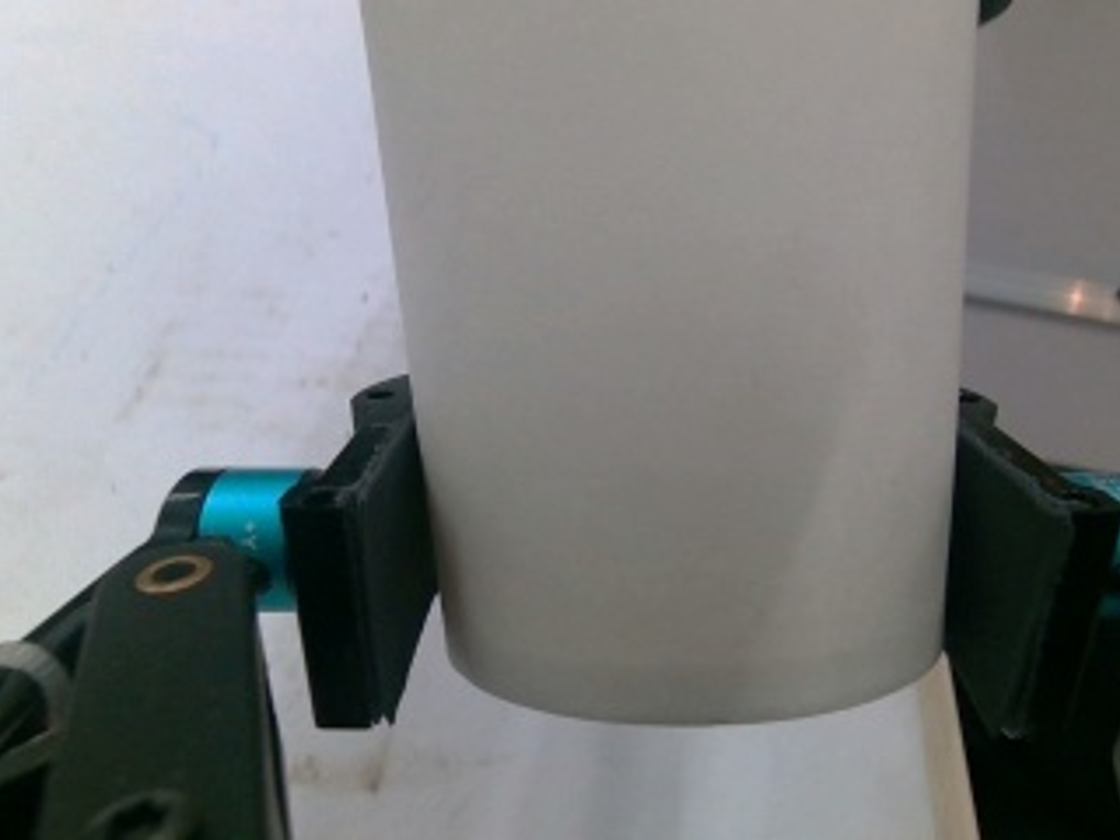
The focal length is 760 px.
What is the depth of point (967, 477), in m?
0.073
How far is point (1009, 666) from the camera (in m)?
0.066
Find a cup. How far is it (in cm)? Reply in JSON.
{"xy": [677, 351], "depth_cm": 5.7}
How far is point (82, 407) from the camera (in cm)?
25.8
